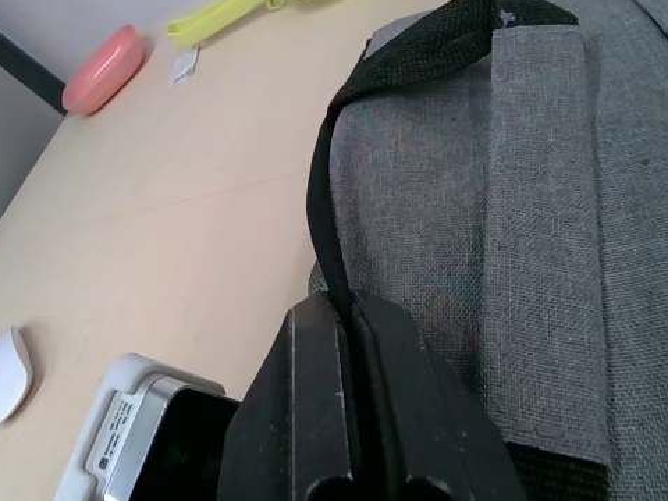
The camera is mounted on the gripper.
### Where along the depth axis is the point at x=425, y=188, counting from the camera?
Depth: 0.123 m.

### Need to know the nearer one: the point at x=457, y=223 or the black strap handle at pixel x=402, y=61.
The point at x=457, y=223 is closer.

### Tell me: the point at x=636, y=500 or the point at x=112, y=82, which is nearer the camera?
Closer: the point at x=636, y=500

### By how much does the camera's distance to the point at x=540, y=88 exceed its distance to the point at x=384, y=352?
Around 0.050 m deeper.

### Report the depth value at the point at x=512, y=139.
The camera is 0.115 m from the point at x=512, y=139.

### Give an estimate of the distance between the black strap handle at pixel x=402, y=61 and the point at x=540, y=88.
Straight line: 0.036 m.

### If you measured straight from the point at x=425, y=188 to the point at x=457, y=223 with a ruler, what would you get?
Roughly 0.013 m in a straight line.

